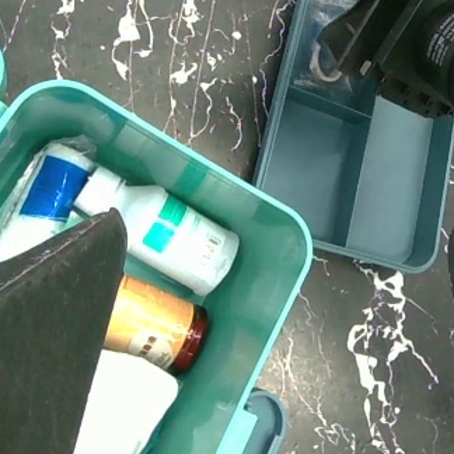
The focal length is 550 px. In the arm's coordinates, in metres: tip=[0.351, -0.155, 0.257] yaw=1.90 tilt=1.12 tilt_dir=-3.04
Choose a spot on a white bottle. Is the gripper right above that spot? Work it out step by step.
White bottle: pixel (177, 240)
Where the gripper would land: (147, 250)
Error right in the picture ≈ 0.017 m
Error up in the picture ≈ 0.006 m
Picture right, in the arm's axes = (cos(yaw), sin(yaw)) = (cos(1.90), sin(1.90)) = (-0.323, 0.946)
Picture up, in the arm's axes = (-sin(yaw), cos(yaw)) = (-0.946, -0.323)
Move = error right * picture right + error up * picture up = 0.017 * (-0.323, 0.946) + 0.006 * (-0.946, -0.323) = (-0.011, 0.014) m
Target = tip + move = (0.351, -0.155) + (-0.011, 0.014) = (0.340, -0.141) m
Length of the move = sqrt((-0.011)^2 + 0.014^2) = 0.018 m
Lined up (within 0.02 m)? 0.018 < 0.02, so yes
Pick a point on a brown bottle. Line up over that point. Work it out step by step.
Brown bottle: pixel (157, 327)
Where the gripper would land: (147, 250)
Error right in the picture ≈ 0.007 m
Error up in the picture ≈ -0.044 m
Picture right, in the arm's axes = (cos(yaw), sin(yaw)) = (cos(1.90), sin(1.90)) = (-0.323, 0.946)
Picture up, in the arm's axes = (-sin(yaw), cos(yaw)) = (-0.946, -0.323)
Move = error right * picture right + error up * picture up = 0.007 * (-0.323, 0.946) + (-0.044) * (-0.946, -0.323) = (0.039, 0.021) m
Target = tip + move = (0.351, -0.155) + (0.039, 0.021) = (0.390, -0.134) m
Length of the move = sqrt(0.039^2 + 0.021^2) = 0.044 m
Lined up already (within 0.02 m)? 0.044 >= 0.02, so no
